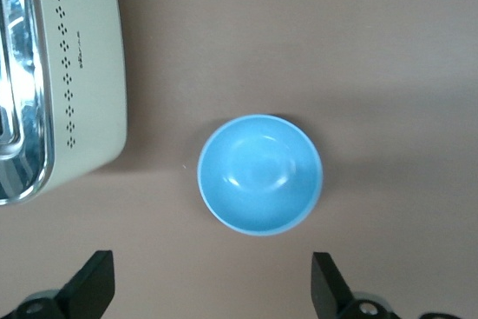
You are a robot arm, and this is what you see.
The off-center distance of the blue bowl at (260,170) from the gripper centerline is 42 millimetres right.
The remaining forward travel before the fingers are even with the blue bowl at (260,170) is 240 millimetres.
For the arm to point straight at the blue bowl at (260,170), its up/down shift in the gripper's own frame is 10 millimetres up.
